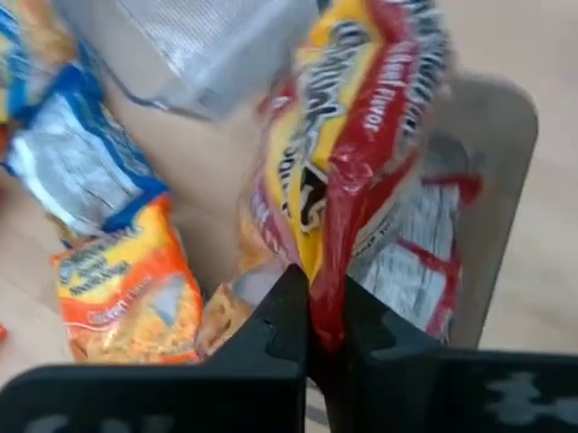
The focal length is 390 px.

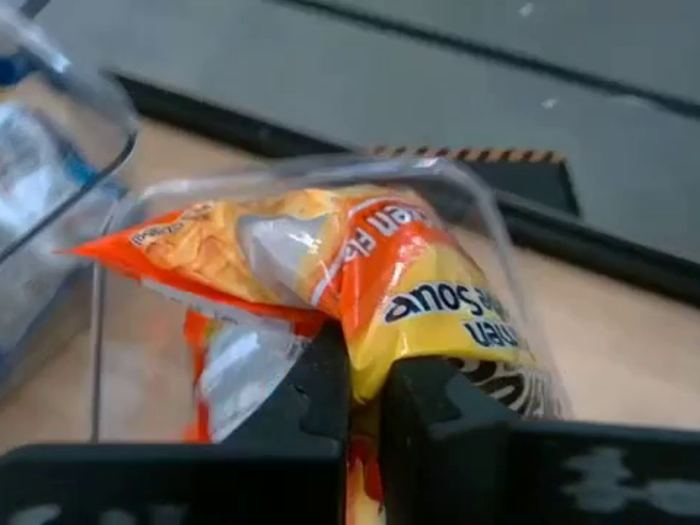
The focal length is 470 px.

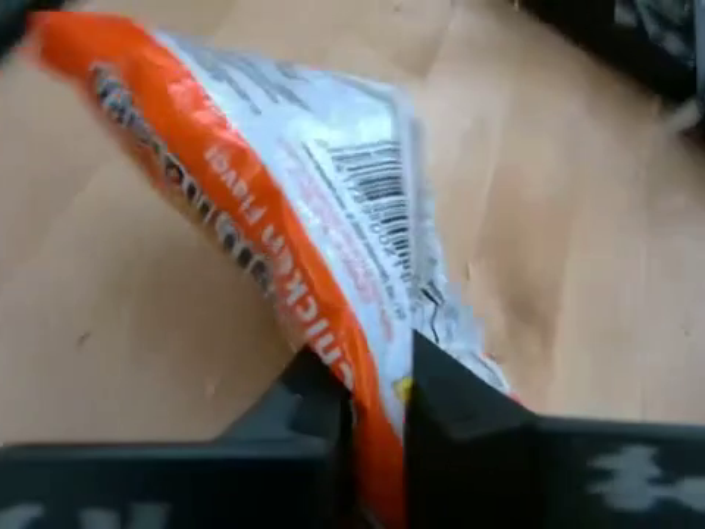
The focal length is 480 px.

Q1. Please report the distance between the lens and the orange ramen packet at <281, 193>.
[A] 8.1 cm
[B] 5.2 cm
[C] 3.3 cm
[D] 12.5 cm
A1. [A]

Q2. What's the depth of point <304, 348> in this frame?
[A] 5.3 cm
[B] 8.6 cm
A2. [B]

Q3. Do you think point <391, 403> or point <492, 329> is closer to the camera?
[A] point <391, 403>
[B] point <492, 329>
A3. [A]

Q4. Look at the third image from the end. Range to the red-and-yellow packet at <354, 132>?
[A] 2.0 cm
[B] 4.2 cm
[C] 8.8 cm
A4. [C]

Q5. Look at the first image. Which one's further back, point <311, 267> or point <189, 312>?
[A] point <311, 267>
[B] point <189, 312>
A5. [B]

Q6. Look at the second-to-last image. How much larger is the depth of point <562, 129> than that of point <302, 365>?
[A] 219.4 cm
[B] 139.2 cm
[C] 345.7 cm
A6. [B]

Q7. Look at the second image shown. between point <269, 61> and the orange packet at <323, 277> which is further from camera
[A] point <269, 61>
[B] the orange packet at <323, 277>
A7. [A]

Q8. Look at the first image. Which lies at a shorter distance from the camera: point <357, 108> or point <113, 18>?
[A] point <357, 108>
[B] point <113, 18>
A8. [A]

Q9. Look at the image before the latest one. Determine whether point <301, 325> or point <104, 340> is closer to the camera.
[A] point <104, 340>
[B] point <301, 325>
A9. [B]

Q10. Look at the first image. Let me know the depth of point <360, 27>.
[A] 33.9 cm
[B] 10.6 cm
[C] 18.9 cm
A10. [B]

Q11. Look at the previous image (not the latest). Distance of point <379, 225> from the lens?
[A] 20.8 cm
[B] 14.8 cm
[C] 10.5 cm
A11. [C]

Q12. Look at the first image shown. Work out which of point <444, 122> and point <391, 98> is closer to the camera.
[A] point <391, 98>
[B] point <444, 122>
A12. [A]

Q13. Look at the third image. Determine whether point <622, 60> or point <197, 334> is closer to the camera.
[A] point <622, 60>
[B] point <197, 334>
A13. [B]

